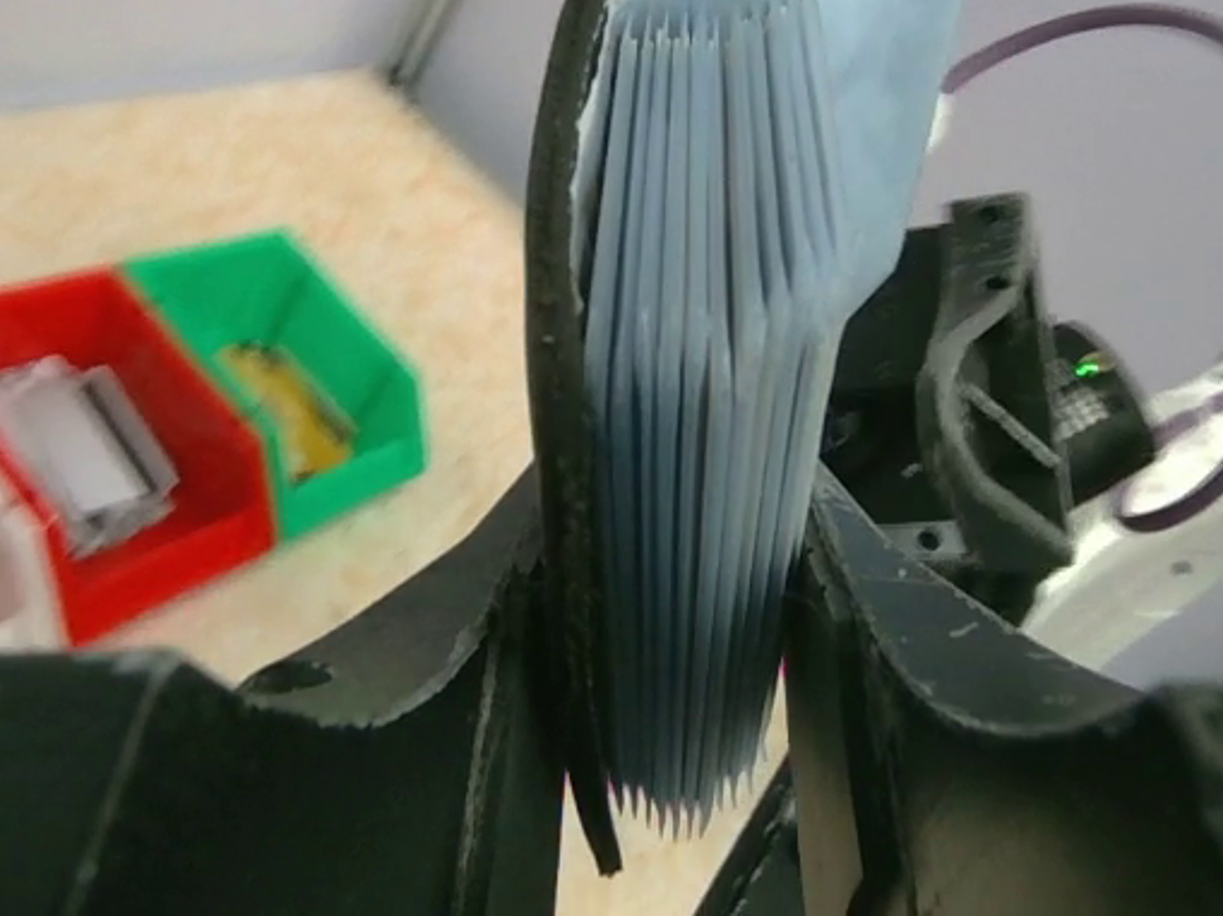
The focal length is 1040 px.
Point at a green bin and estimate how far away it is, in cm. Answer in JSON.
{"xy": [241, 289], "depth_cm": 66.6}
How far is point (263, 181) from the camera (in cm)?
83.3
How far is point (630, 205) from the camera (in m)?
0.09
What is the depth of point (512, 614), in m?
0.09
